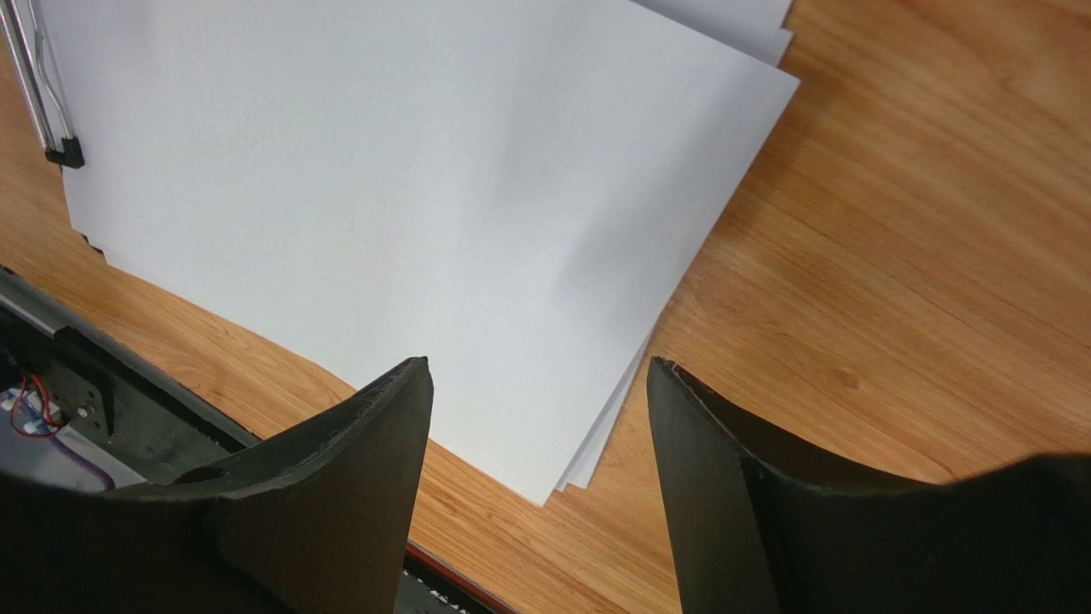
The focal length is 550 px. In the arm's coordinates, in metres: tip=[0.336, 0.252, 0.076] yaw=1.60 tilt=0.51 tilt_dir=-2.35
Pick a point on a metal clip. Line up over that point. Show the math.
Metal clip: at (45, 96)
Spot straight below the gripper: (597, 274)
Gap right in the picture: about -0.277 m
Gap up in the picture: about 0.049 m
Picture right, in the arm's axes = (cos(yaw), sin(yaw)) = (cos(1.60), sin(1.60)) = (-0.029, 1.000)
Picture up, in the arm's axes = (-sin(yaw), cos(yaw)) = (-1.000, -0.029)
Move = gap right * picture right + gap up * picture up = -0.277 * (-0.029, 1.000) + 0.049 * (-1.000, -0.029) = (-0.041, -0.278) m
Goal = tip + move = (0.336, 0.252) + (-0.041, -0.278) = (0.295, -0.026) m
Distance to move = sqrt((-0.041)^2 + (-0.278)^2) = 0.281 m
Lined up already (within 0.02 m)? 0.281 >= 0.02, so no
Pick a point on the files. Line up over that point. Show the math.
Files: at (423, 205)
Spot straight below the gripper: (597, 274)
Gap right in the picture: about -0.070 m
Gap up in the picture: about 0.018 m
Picture right, in the arm's axes = (cos(yaw), sin(yaw)) = (cos(1.60), sin(1.60)) = (-0.029, 1.000)
Picture up, in the arm's axes = (-sin(yaw), cos(yaw)) = (-1.000, -0.029)
Move = gap right * picture right + gap up * picture up = -0.070 * (-0.029, 1.000) + 0.018 * (-1.000, -0.029) = (-0.016, -0.071) m
Goal = tip + move = (0.336, 0.252) + (-0.016, -0.071) = (0.320, 0.181) m
Distance to move = sqrt((-0.016)^2 + (-0.071)^2) = 0.073 m
Lined up already (within 0.02 m)? 0.073 >= 0.02, so no
